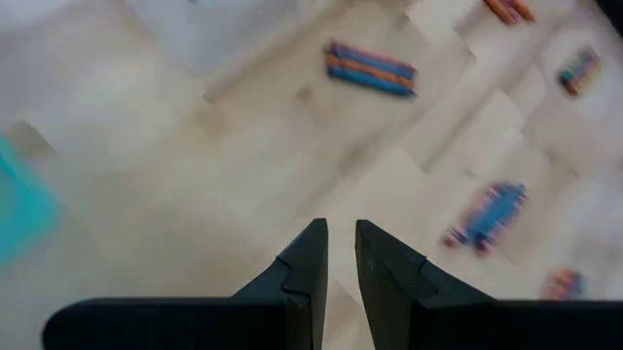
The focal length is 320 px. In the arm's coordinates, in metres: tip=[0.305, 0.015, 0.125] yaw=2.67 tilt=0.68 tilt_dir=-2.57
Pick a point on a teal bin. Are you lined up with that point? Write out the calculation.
Teal bin: at (29, 208)
Where the gripper would land, going straight down: (260, 242)
Gap right in the picture ≈ -0.138 m
Gap up in the picture ≈ 0.018 m
Picture right, in the arm's axes = (cos(yaw), sin(yaw)) = (cos(2.67), sin(2.67)) = (-0.891, 0.454)
Picture up, in the arm's axes = (-sin(yaw), cos(yaw)) = (-0.454, -0.891)
Move = gap right × picture right + gap up × picture up = -0.138 × (-0.891, 0.454) + 0.018 × (-0.454, -0.891) = (0.115, -0.079) m
Goal = tip + move = (0.305, 0.015) + (0.115, -0.079) = (0.420, -0.064) m
Length of the move = √(0.115² + (-0.079)²) = 0.140 m
Lined up (within 0.02 m)? 0.140 ≥ 0.02, so no
